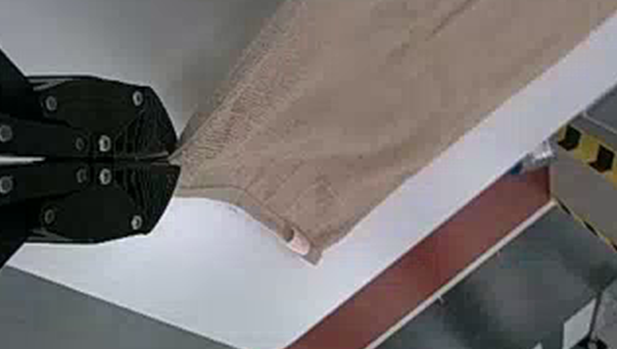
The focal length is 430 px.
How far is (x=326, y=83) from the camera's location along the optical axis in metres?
0.334

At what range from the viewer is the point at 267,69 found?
0.299m

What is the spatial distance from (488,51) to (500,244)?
110.65 inches

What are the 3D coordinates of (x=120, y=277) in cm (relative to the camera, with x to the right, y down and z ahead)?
(-16.2, 8.8, 37.4)

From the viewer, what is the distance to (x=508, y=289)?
361.2 cm

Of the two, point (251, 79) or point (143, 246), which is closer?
point (251, 79)

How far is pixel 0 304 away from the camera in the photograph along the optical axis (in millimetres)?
1362

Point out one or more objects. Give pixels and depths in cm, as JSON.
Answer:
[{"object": "small pale label", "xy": [296, 242], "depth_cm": 42.6}]

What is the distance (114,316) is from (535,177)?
234.0cm

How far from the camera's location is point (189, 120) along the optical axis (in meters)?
0.290

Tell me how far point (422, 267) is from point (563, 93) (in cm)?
218.8

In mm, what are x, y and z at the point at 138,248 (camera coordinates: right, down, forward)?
(-142, 61, 362)

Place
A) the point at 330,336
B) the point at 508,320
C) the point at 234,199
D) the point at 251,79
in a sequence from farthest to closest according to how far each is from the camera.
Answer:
the point at 508,320, the point at 330,336, the point at 234,199, the point at 251,79

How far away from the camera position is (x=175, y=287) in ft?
1.353

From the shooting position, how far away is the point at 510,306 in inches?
156.87

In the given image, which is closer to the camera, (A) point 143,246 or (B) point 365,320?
(A) point 143,246

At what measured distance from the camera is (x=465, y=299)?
3.282 metres

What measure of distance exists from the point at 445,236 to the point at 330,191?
2.203 meters
